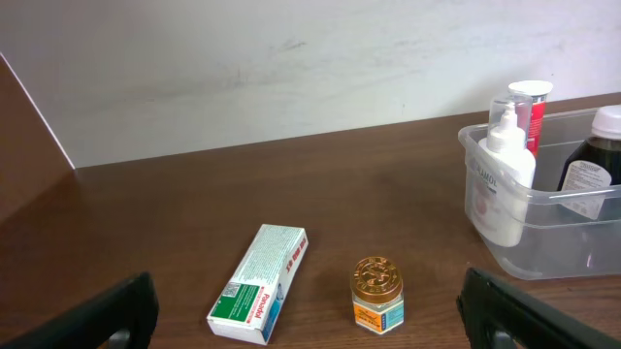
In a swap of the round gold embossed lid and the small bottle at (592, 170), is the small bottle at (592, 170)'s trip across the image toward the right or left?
left
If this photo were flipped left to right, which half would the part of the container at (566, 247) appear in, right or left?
left
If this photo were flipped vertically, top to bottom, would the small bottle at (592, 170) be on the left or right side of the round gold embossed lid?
right
